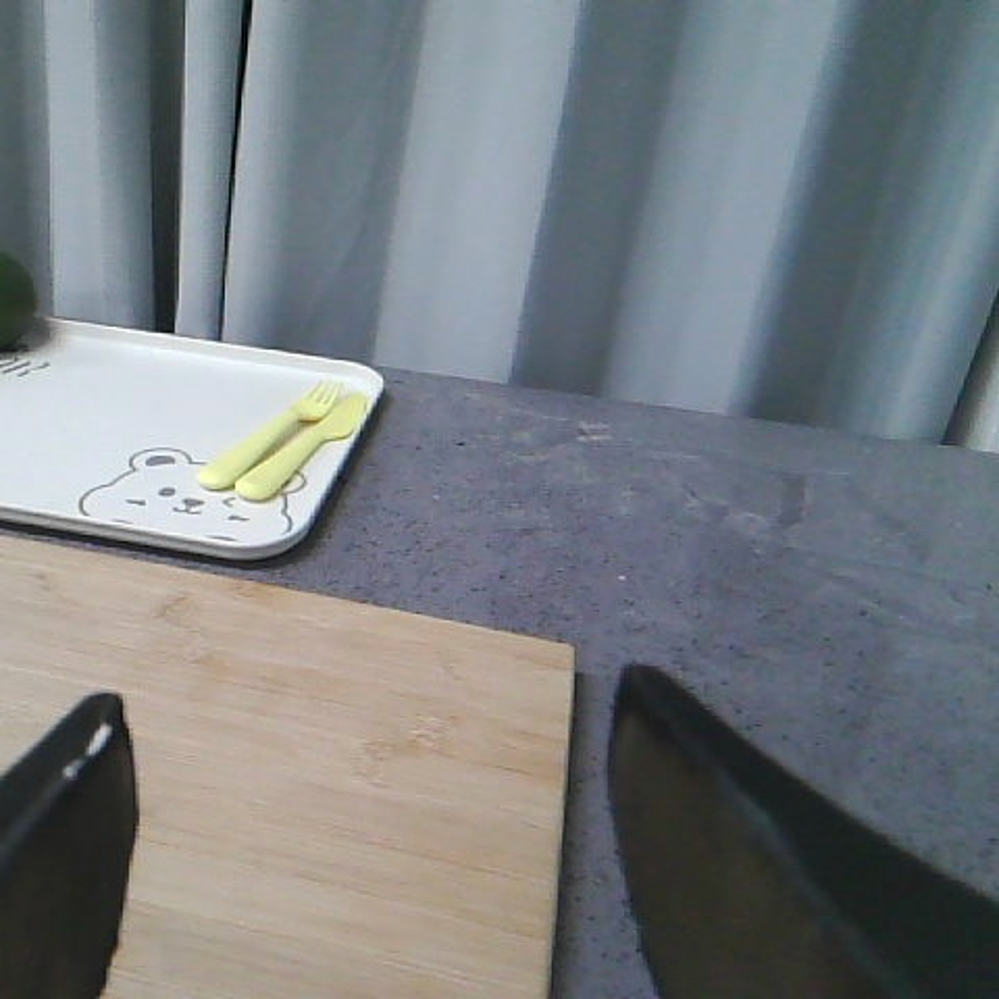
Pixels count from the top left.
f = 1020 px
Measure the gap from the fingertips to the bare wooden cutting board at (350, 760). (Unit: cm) Approx. 26.1 cm
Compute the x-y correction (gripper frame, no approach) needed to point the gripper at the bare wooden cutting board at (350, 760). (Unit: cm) Left by 0.8 cm / down by 15.4 cm
